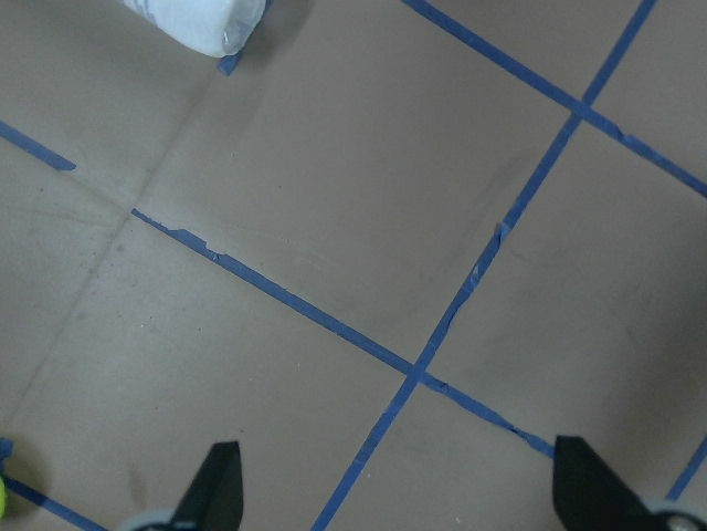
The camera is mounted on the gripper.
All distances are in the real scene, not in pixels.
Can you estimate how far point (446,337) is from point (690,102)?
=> 26.1 centimetres
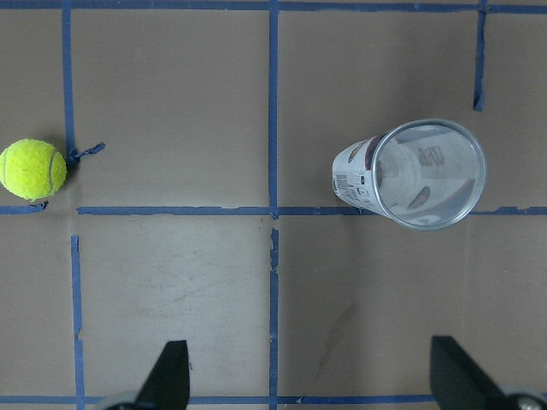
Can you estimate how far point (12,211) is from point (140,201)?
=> 15.4 centimetres
